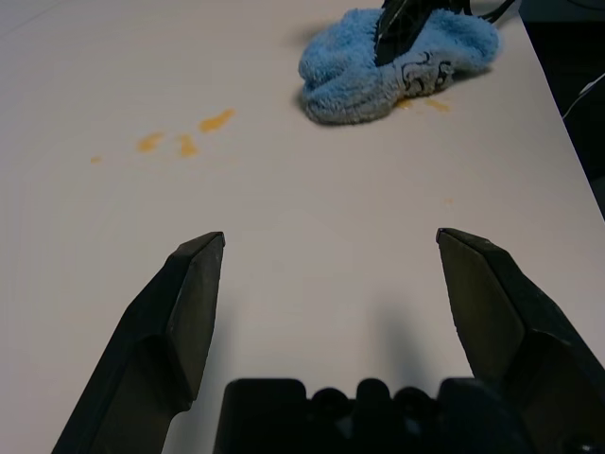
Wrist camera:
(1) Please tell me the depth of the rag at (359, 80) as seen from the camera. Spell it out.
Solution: Twenty-seven centimetres.
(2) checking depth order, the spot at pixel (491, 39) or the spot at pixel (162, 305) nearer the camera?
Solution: The spot at pixel (162, 305).
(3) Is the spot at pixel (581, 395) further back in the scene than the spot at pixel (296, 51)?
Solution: No.
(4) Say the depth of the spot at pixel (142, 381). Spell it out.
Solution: Eight centimetres.
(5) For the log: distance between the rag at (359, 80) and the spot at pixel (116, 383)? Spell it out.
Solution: Twenty-five centimetres.
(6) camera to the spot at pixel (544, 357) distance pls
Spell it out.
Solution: Eight centimetres.
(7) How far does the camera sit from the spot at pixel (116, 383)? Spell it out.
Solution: Seven centimetres.
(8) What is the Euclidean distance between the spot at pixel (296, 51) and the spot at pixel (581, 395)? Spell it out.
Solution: Thirty-seven centimetres.
